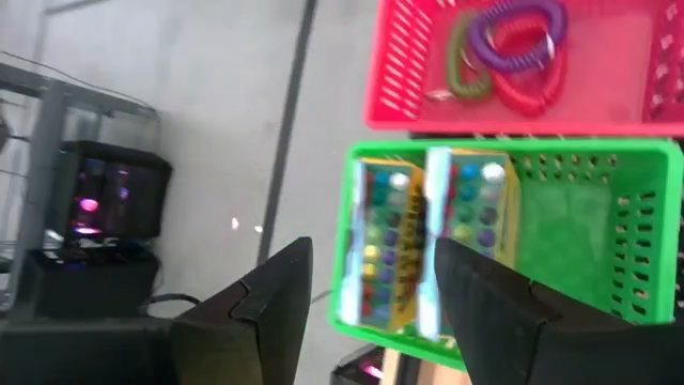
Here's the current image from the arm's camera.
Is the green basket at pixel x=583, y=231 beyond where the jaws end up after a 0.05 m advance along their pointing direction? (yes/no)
Yes

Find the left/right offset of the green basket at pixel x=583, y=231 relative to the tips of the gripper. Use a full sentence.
Measured sideways from the fingers, the position of the green basket at pixel x=583, y=231 is 0.122 m right.

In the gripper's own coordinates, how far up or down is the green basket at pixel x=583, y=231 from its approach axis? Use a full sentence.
The up/down offset of the green basket at pixel x=583, y=231 from the tool axis, in the tool frame, is 0.028 m down.

